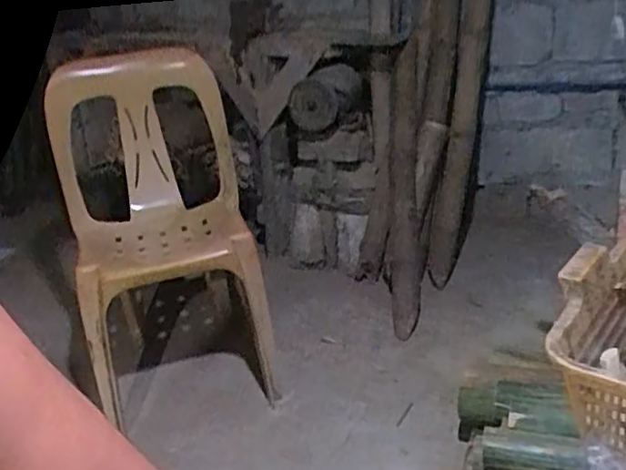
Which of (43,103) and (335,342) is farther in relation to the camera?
(335,342)

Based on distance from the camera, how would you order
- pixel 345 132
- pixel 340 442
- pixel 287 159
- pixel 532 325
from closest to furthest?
pixel 340 442 < pixel 532 325 < pixel 345 132 < pixel 287 159

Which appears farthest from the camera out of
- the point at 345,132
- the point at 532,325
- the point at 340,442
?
the point at 345,132

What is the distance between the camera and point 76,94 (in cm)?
140.7

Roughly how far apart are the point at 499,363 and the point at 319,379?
18.88 inches

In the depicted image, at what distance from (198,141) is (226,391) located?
1.885 ft

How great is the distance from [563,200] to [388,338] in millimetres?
590

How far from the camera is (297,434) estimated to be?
140.3 cm

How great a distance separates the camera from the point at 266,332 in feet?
4.527

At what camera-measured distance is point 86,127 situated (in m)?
2.034

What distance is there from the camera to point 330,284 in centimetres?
180.7

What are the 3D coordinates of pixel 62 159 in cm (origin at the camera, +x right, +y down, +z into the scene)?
(-55.1, -16.5, 142.9)

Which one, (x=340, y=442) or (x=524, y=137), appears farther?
(x=524, y=137)

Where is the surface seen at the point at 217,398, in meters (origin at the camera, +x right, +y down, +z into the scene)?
(-0.216, 0.368, 1.464)

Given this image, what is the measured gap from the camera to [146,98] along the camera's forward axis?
1.431m

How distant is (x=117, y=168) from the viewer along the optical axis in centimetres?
203.0

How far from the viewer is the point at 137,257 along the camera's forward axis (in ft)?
4.621

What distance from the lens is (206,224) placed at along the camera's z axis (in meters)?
1.374

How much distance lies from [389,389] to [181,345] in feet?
2.057

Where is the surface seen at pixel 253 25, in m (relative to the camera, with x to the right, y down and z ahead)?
(-0.154, -0.539, 1.680)

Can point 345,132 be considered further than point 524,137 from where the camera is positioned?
No

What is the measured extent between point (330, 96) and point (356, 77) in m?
0.098

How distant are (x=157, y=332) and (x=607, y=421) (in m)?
1.406
